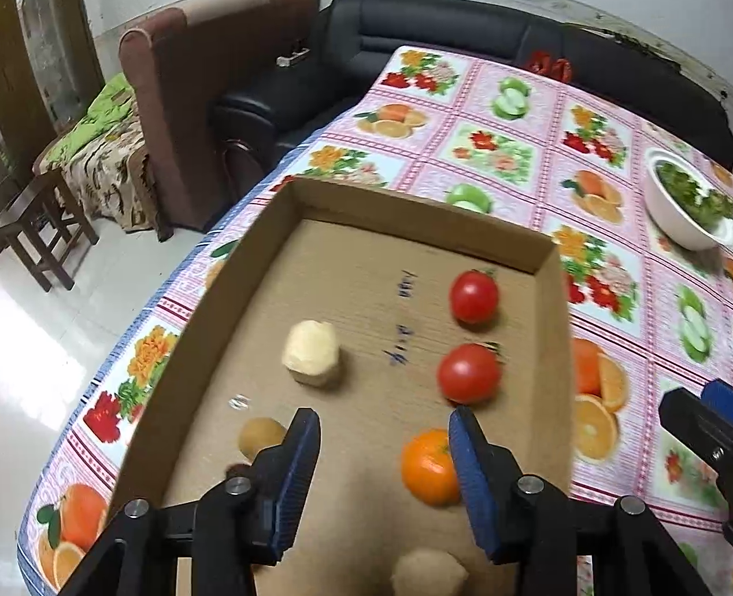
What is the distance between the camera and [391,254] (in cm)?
25.6

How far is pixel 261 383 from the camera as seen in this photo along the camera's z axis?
195 mm

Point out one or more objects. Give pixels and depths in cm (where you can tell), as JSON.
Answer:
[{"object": "brown armchair", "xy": [199, 90], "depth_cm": 99.4}, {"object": "black sofa", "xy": [517, 44], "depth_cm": 100.4}, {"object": "wooden stool", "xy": [23, 206]}, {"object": "shallow cardboard tray", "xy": [413, 206], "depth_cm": 24.4}, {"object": "pale peeled fruit", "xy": [312, 353], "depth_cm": 17.9}]

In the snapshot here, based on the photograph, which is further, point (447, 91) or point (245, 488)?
point (447, 91)

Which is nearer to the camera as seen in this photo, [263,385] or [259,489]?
[259,489]

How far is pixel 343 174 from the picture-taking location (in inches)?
12.63

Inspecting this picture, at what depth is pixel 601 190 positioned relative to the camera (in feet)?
1.07

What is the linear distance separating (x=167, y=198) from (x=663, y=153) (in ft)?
5.08

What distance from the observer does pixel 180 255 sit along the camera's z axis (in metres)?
1.35

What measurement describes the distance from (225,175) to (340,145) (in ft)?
3.82

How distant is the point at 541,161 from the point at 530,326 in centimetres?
23.2

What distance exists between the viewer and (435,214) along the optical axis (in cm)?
24.3

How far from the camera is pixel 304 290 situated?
0.773ft

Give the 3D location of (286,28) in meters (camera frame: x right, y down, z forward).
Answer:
(-0.353, -1.155, 1.171)

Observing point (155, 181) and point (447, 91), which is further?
point (155, 181)

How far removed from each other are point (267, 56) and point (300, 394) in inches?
58.45

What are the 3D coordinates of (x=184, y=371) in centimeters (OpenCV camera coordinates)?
(-10.1, 3.9, 17.6)

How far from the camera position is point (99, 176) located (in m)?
1.24
